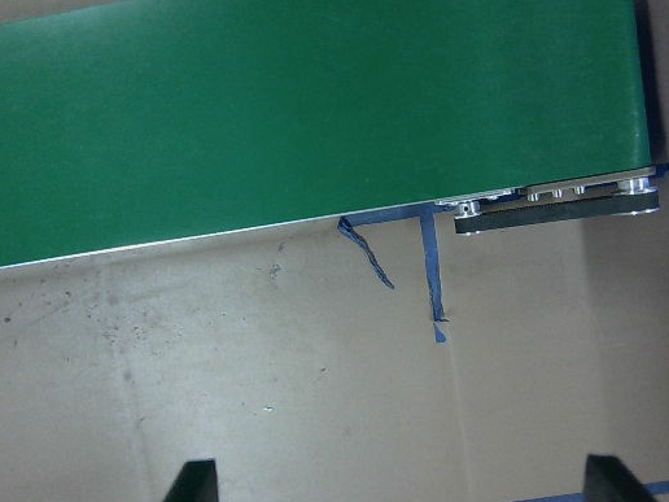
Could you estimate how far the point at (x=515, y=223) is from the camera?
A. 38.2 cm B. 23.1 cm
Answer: A
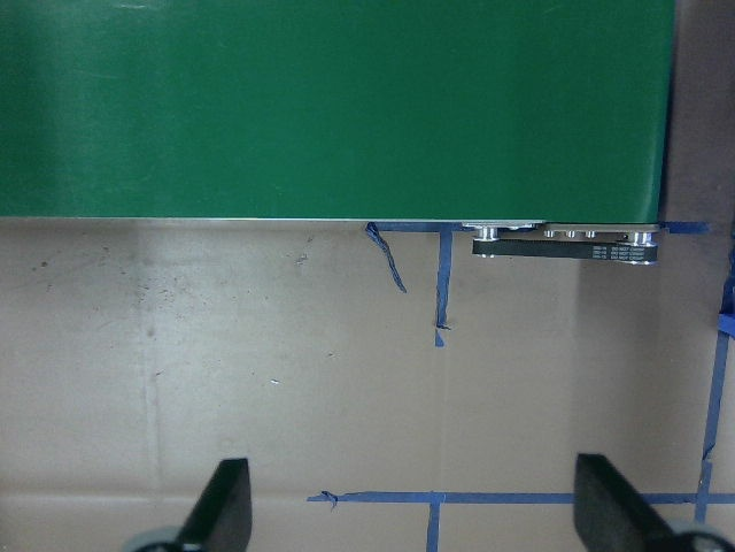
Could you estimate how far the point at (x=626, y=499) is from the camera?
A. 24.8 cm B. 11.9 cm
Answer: B
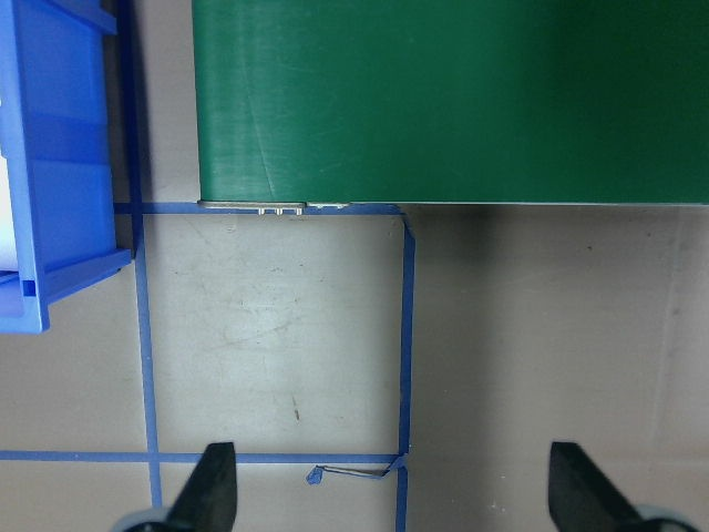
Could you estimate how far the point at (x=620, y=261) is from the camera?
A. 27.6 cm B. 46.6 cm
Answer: B
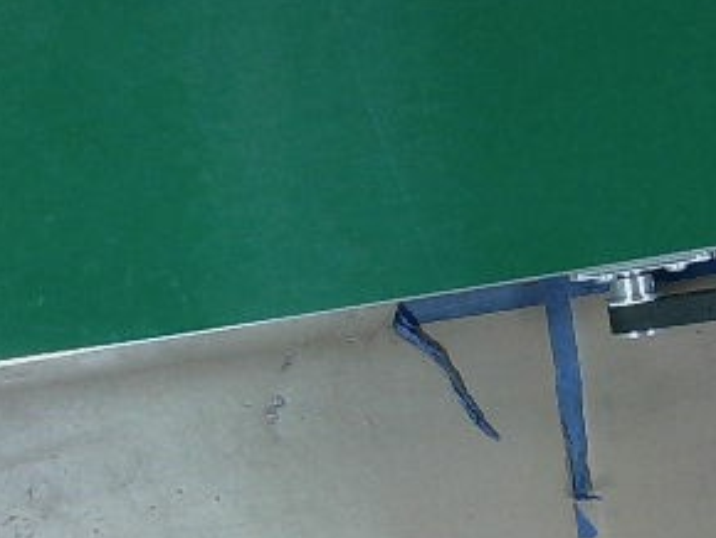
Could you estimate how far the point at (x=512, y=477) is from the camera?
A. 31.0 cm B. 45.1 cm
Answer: B
